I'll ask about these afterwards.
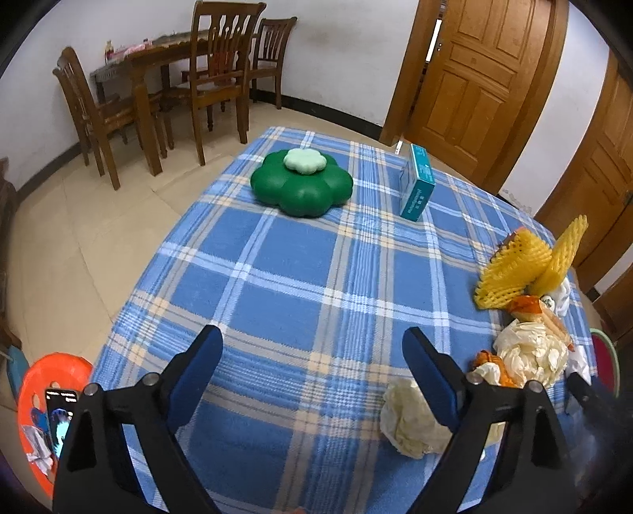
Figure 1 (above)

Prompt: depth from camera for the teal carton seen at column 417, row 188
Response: 20 centimeters

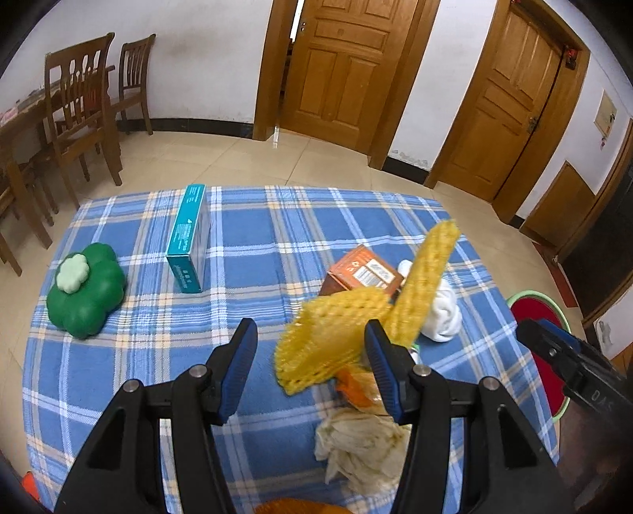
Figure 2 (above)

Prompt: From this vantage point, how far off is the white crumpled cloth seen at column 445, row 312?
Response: 17 centimeters

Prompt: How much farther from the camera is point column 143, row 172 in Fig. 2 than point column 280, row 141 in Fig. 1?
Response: 89 centimeters

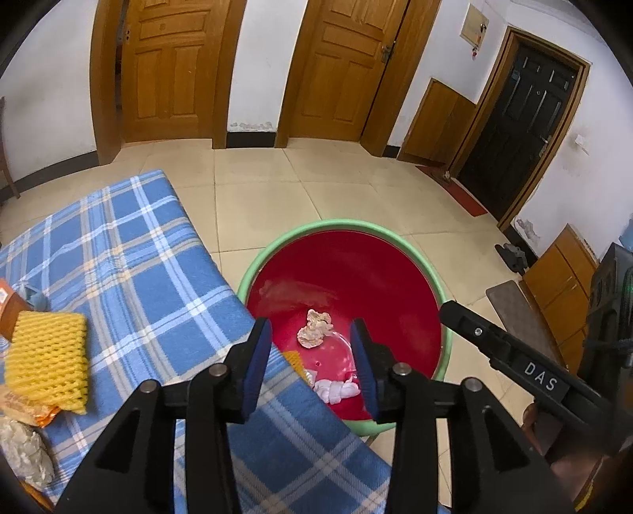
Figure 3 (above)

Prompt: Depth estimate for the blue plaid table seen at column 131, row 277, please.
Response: 17 centimeters

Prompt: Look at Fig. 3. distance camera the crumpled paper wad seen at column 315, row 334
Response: 44 centimeters

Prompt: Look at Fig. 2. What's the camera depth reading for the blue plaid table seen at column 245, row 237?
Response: 24 centimeters

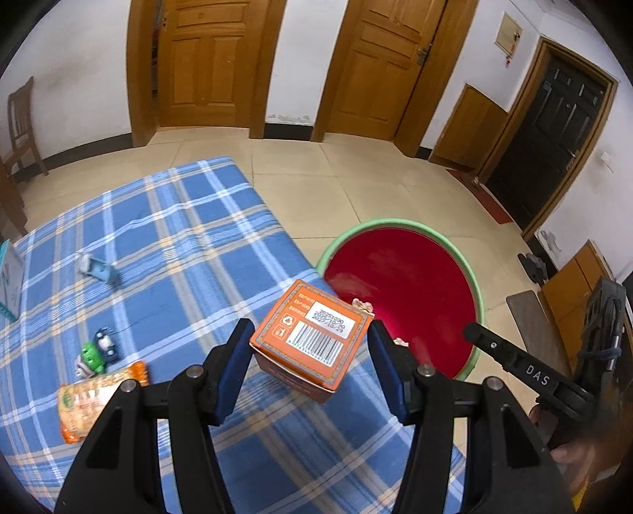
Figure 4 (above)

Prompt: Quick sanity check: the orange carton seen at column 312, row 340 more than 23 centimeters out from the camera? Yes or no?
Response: No

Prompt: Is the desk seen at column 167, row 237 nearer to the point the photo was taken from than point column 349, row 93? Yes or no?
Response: Yes

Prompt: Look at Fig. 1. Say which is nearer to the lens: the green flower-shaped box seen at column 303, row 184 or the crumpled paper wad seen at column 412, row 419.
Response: The crumpled paper wad

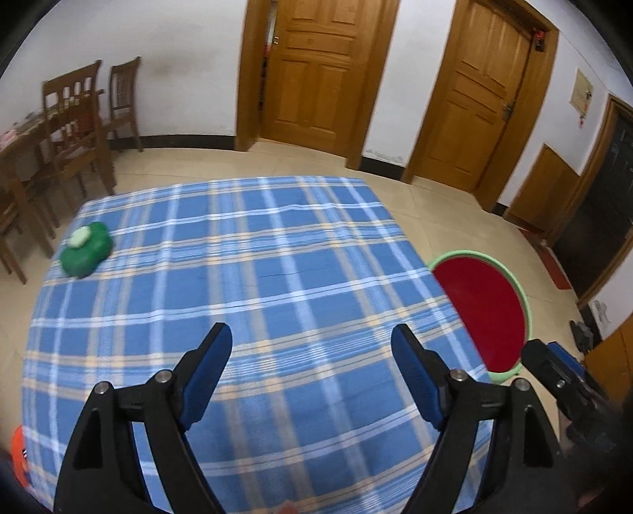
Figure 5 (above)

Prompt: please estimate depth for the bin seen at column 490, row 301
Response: 40 centimeters

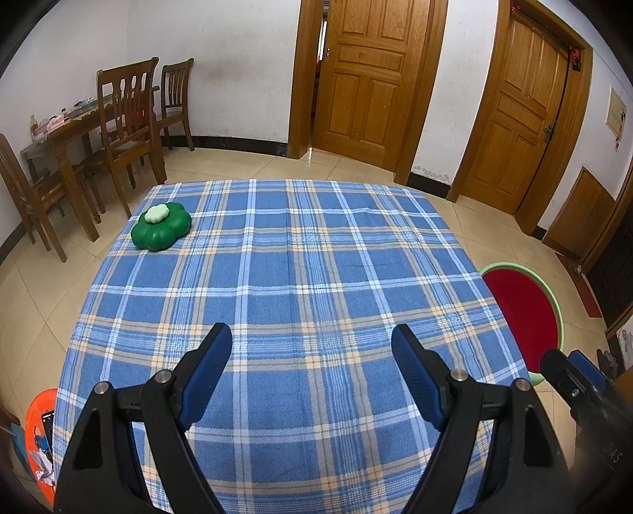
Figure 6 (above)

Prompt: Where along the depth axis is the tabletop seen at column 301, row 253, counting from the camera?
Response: 31 centimeters

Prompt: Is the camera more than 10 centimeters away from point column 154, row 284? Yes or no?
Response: Yes

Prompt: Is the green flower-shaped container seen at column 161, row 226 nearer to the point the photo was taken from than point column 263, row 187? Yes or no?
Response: Yes

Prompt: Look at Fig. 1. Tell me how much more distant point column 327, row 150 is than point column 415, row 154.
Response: 7 centimeters

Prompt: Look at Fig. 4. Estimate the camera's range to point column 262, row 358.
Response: 10 centimeters

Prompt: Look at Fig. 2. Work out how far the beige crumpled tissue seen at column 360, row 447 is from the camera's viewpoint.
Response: 10 centimeters

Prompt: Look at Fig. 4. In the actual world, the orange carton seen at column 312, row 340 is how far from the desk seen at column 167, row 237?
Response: 20 centimeters

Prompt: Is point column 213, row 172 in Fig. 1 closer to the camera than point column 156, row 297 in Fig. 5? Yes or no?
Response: No

